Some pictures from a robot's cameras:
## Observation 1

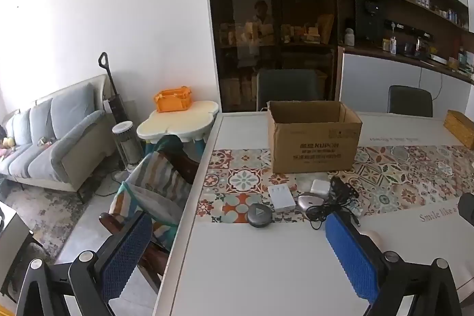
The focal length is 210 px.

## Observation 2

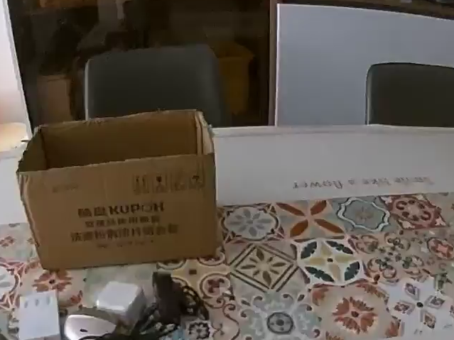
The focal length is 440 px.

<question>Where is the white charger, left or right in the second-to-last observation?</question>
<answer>Right</answer>
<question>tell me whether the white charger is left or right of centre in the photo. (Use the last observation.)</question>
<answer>Left</answer>
